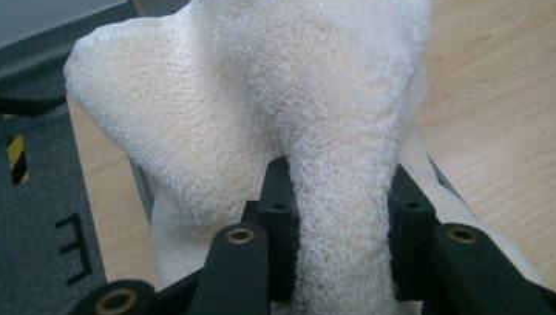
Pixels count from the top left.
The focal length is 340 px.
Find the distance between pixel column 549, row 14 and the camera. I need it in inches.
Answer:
15.5 in
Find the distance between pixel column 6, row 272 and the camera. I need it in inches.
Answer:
39.0 in
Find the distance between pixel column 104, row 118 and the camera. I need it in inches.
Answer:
4.5 in
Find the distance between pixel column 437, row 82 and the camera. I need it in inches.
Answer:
14.4 in
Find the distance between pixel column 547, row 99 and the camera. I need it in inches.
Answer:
13.5 in
